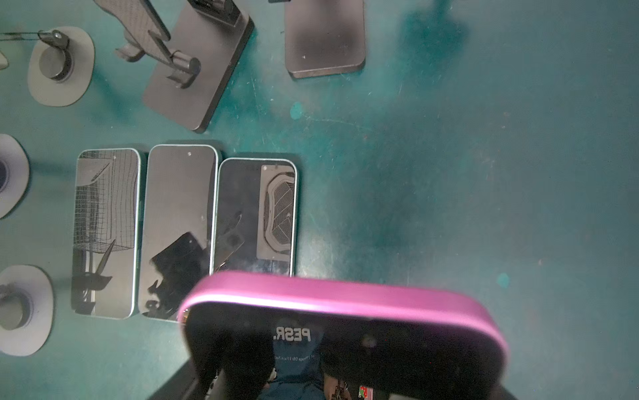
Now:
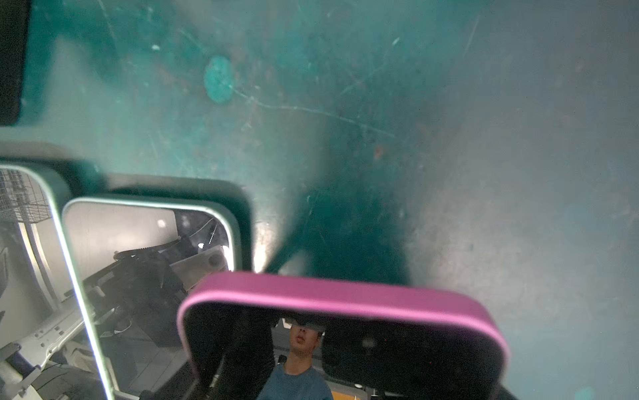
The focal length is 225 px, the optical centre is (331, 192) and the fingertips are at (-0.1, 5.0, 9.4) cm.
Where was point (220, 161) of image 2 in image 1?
[292, 144]
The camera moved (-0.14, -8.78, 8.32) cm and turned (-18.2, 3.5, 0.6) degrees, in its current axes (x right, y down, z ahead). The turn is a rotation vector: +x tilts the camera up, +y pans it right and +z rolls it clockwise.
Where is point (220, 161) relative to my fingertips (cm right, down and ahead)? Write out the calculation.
In image 1: (292, 144)
Lens distortion: small
Without the rotation = (292, 144) rotated by (18.2, -3.5, -0.6) degrees = (270, 60)
Disparity in y = 60 - 161 = -101 px
Pixels from centre = 60 - 192 = -132 px
Depth = (focal length · move down - pixels from centre · move ahead) / disparity = (225 · (-8.78) - (-132) · 8.32) / (-101) = (-1975.5 - (-1098.24)) / (-101) = -877.26 / (-101) = 8.7 cm
Right of the camera = (x - centre x) · depth / focal length = (220 - 331) · 8.7 / 225 = -4.3 cm
Down from the camera = (y - centre y) · depth / focal length = (161 - 192) · 8.7 / 225 = -1.2 cm
From the fingertips = (right, down, depth) - fingertips = (-4.3, -1.2, 8.7) - (-0.1, 5.0, 9.4) = (-4.2, -6.2, -0.7) cm
If I closed now, would that point be between the fingertips? no
